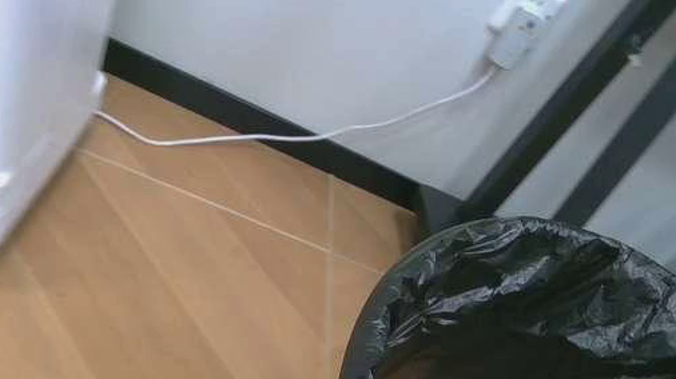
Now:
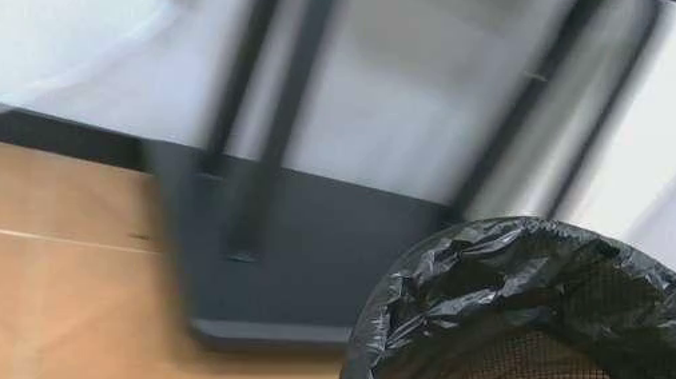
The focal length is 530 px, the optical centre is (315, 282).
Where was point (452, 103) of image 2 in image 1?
out of view
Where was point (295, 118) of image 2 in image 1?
[592, 211]
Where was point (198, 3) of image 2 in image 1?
[499, 78]
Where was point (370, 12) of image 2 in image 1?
hidden
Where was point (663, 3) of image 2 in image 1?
out of view
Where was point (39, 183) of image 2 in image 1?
[329, 204]
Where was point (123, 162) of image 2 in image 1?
[389, 195]
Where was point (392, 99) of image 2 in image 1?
[650, 187]
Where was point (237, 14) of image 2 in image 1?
[532, 92]
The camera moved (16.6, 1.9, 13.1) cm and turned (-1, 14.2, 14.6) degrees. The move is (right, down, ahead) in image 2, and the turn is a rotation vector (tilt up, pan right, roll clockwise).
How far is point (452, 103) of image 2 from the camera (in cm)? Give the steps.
Same point in image 1: out of view, so can't triangulate
Depth ≈ 102.0 cm
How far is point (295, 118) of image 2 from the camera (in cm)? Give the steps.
Same point in image 1: (592, 211)
Lens distortion: small
With the camera's turn undone = (592, 211) rotated by (1, -14.2, -14.6) degrees = (418, 162)
Disparity in x = 418 - 295 = 123 px
Pixels from centre = 418 - 315 = 103 px
Depth = (focal length * move right - pixels from centre * move ahead) / disparity = (530 * 16.6 - 103 * 13.1) / 123 = (8798 - 1349.3) / 123 = 7448.7 / 123 = 60.6 cm
